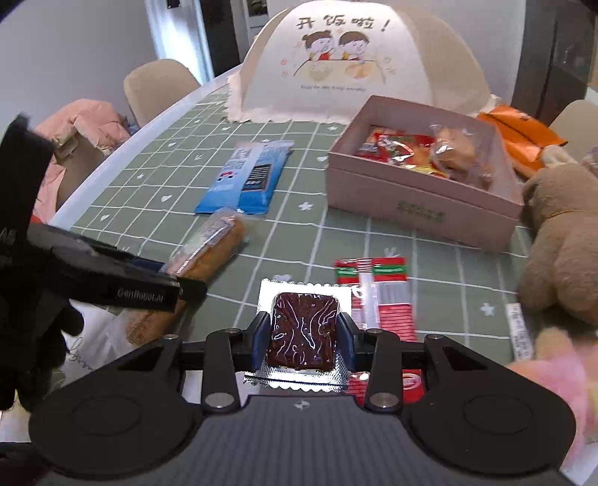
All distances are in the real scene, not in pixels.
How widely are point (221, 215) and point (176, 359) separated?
0.693 feet

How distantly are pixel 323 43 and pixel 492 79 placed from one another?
1852mm

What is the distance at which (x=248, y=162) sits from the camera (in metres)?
0.349

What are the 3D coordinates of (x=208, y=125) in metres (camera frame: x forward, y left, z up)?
(0.487, 0.184, 0.251)

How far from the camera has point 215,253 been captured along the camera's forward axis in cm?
24.6

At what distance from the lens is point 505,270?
9.05 inches

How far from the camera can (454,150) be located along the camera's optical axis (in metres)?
0.289

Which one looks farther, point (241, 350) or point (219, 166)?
point (219, 166)

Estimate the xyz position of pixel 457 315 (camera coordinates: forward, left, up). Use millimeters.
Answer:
(208, -132, -53)

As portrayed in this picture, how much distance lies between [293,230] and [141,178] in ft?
0.971

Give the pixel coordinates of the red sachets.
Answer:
(378, 295)

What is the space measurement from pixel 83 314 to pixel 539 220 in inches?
20.28

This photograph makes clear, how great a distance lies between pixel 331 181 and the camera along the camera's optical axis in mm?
276

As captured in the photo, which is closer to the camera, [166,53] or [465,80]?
[465,80]

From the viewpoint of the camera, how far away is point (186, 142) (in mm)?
448

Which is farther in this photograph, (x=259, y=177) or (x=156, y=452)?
(x=259, y=177)

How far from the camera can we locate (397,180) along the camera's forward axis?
24.3 cm

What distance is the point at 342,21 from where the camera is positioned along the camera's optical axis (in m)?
0.389

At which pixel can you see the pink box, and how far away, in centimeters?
(422,209), 25.1 centimeters
